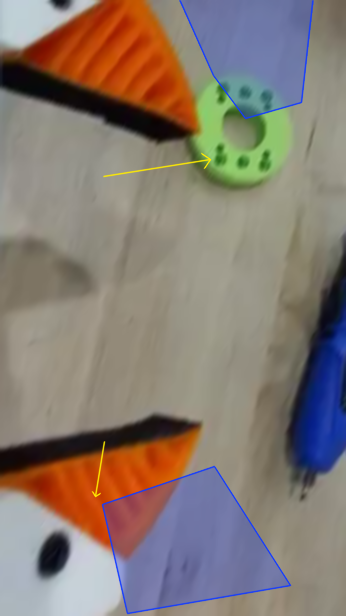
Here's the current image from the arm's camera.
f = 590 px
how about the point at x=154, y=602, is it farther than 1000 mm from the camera No.
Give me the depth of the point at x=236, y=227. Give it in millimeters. Around 486 mm.
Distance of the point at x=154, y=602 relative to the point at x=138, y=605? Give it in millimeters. Around 12 mm.
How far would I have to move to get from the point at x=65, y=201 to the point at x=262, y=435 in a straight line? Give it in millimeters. Around 245 mm.
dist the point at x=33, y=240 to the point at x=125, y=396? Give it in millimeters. Around 137 mm.
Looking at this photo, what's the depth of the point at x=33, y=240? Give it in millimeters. Around 449 mm.
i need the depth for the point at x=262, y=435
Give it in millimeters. Around 491 mm.
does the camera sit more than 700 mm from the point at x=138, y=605 No.
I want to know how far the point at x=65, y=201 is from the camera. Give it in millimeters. Around 454 mm.
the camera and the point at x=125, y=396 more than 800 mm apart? No.
